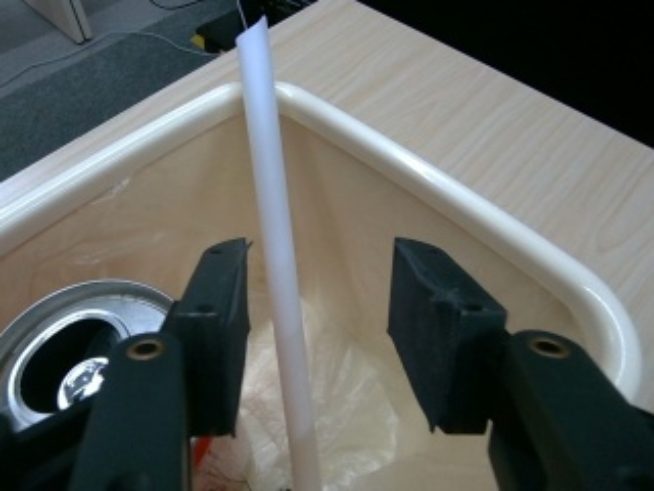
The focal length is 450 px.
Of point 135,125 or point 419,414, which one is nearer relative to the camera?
point 419,414

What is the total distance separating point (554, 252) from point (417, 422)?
0.142 m

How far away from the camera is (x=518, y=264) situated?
14.0cm

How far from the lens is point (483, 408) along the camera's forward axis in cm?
7.9

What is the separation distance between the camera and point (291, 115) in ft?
0.546

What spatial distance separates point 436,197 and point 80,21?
1.667 m

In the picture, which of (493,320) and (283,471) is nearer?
(493,320)

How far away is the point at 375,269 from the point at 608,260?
20.8 centimetres

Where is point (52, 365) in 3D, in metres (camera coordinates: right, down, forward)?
(-0.066, 0.029, 0.100)

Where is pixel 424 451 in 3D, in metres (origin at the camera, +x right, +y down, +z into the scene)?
(0.050, 0.106, 0.234)

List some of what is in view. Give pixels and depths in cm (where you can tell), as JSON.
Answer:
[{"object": "bin", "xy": [487, 219], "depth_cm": 14.0}, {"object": "open metal can", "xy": [60, 346], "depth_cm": 10.2}, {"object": "tube", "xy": [274, 205]}]

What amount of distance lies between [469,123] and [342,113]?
25.4 cm

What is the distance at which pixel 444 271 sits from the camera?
3.57 inches

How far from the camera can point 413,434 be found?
0.780 feet

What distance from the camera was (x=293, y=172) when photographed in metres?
0.192

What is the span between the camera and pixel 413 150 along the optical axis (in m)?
0.360

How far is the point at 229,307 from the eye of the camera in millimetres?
76

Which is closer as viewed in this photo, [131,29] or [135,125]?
[135,125]
